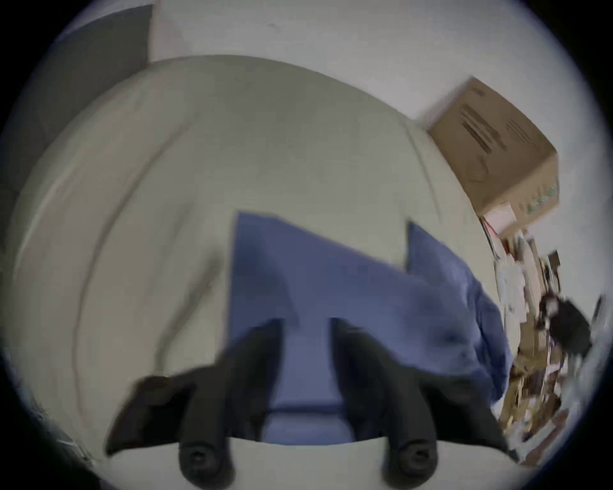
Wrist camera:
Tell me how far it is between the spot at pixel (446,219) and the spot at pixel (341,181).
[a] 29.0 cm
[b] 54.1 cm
[a] 29.0 cm
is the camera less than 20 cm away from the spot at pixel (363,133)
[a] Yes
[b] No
[b] No
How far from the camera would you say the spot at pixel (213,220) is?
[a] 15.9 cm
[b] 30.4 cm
[a] 15.9 cm
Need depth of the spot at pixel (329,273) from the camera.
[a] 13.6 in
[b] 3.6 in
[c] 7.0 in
[c] 7.0 in
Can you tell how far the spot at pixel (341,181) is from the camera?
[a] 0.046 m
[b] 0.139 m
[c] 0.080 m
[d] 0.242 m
[d] 0.242 m
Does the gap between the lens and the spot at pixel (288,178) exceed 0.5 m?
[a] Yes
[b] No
[b] No
